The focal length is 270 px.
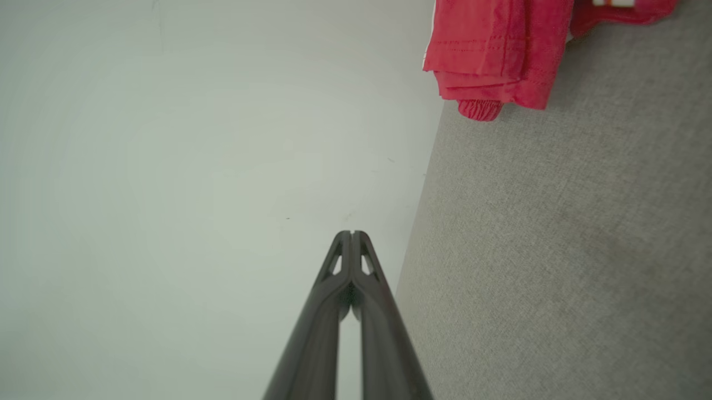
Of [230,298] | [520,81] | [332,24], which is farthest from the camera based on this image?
[230,298]

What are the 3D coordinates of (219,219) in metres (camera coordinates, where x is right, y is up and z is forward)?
(-0.198, -0.029, 0.402)

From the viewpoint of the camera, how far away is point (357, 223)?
0.399 metres

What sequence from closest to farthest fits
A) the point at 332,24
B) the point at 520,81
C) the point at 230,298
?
1. the point at 520,81
2. the point at 332,24
3. the point at 230,298

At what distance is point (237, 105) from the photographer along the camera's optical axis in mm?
351

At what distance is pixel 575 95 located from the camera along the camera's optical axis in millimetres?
112

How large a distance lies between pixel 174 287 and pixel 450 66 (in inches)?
20.10

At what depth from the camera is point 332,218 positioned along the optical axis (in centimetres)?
39.4

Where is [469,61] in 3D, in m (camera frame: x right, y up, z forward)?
(0.049, 0.059, 0.116)

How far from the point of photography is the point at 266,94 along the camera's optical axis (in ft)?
1.130

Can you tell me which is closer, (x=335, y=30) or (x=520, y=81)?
(x=520, y=81)

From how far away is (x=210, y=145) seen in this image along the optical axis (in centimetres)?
36.8

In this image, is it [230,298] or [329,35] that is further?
[230,298]

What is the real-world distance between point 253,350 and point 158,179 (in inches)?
12.91

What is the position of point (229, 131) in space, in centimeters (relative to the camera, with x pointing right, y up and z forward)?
(-16.5, 9.1, 36.1)

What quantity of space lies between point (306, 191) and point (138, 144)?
0.242 meters

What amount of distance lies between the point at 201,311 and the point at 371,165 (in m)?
0.379

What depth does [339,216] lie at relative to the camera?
392 millimetres

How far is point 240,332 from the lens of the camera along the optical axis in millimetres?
469

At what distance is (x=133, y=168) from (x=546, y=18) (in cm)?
48.3

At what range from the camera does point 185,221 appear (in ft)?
1.331

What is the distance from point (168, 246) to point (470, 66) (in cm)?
47.4

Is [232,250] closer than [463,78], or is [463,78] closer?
[463,78]
